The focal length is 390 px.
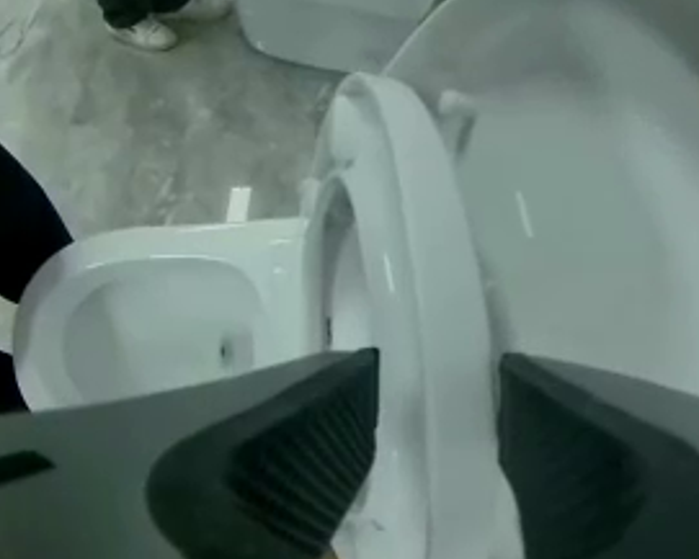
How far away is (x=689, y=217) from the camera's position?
8.9cm

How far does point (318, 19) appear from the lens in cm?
90.8

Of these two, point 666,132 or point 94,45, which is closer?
point 666,132

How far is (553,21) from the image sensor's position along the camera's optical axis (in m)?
0.118

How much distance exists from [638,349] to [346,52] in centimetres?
113.8

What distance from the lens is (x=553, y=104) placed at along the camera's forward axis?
0.467 feet

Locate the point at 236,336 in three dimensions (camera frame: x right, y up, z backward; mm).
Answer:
(-215, -111, -778)

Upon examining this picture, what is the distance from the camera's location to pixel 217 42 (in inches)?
42.86

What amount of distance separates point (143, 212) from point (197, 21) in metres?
0.663

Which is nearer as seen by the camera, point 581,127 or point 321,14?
point 581,127

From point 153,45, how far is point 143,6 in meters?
0.125

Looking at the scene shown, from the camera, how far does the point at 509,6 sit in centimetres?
13.1

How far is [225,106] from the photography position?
1052 millimetres

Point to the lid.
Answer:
(695,194)

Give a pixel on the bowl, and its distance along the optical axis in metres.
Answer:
[143, 302], 0.691 metres

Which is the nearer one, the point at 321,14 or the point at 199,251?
the point at 199,251

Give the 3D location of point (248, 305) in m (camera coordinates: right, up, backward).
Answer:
(-0.164, -0.045, -0.667)

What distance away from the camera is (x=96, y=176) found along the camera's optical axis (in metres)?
1.003

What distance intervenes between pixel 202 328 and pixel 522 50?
0.733m

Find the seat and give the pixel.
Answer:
(398,248)
